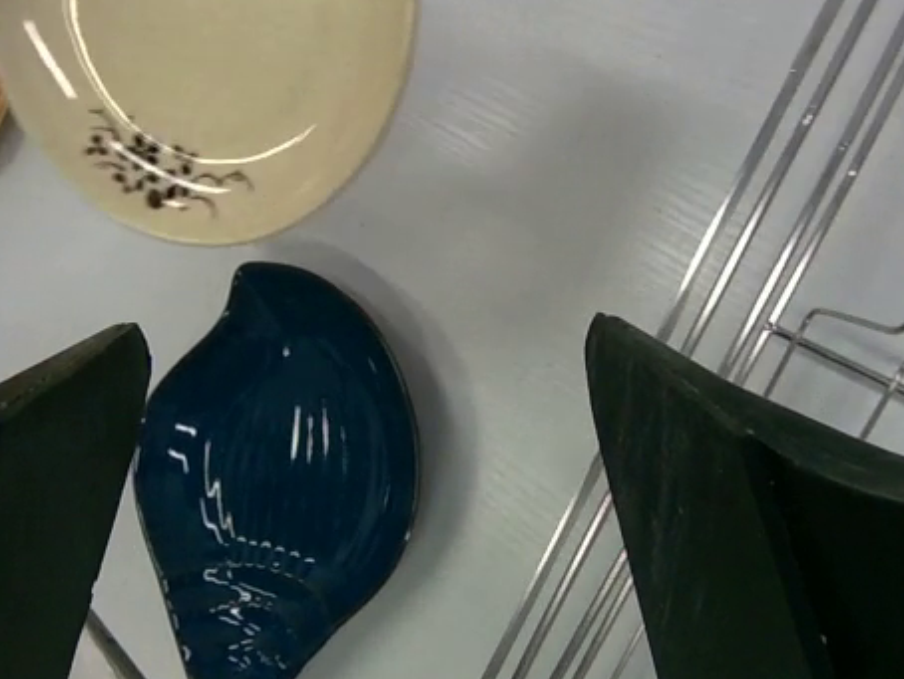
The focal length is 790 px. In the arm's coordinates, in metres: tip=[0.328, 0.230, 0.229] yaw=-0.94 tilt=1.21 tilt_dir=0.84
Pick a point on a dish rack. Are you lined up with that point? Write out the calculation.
Dish rack: pixel (813, 297)
Going straight down, the gripper lands at: (617, 396)
Gap right in the image ≈ 0.075 m
Gap up in the image ≈ 0.032 m
Image right, in the arm's axes = (cos(yaw), sin(yaw)) = (cos(-0.94), sin(-0.94)) = (0.590, -0.808)
Image up, in the arm's axes = (-sin(yaw), cos(yaw)) = (0.808, 0.590)
Move = gap right * image right + gap up * image up = 0.075 * (0.590, -0.808) + 0.032 * (0.808, 0.590) = (0.070, -0.042) m
Target = tip + move = (0.328, 0.230) + (0.070, -0.042) = (0.398, 0.188) m
Length of the move = sqrt(0.070^2 + (-0.042)^2) = 0.082 m
Lined up (within 0.02 m)? 0.082 >= 0.02, so no
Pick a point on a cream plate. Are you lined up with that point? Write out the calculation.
Cream plate: pixel (198, 8)
Going straight down, the gripper lands at: (617, 396)
Gap right in the image ≈ -0.081 m
Gap up in the image ≈ 0.114 m
Image right, in the arm's axes = (cos(yaw), sin(yaw)) = (cos(-0.94), sin(-0.94)) = (0.590, -0.808)
Image up, in the arm's axes = (-sin(yaw), cos(yaw)) = (0.808, 0.590)
Move = gap right * image right + gap up * image up = -0.081 * (0.590, -0.808) + 0.114 * (0.808, 0.590) = (0.044, 0.133) m
Target = tip + move = (0.328, 0.230) + (0.044, 0.133) = (0.372, 0.363) m
Length of the move = sqrt(0.044^2 + 0.133^2) = 0.140 m
Lined up (within 0.02 m)? 0.140 >= 0.02, so no
